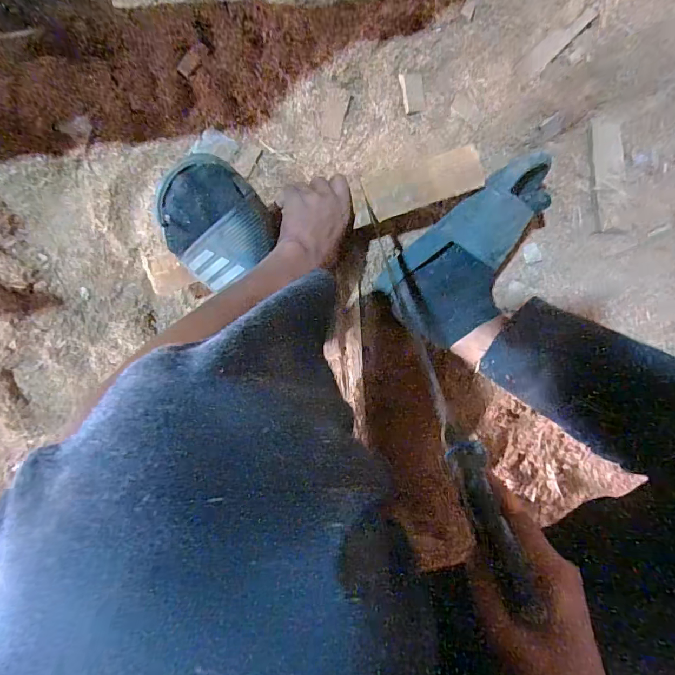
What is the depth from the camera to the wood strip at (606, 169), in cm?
64.2
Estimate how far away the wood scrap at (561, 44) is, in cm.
62.8
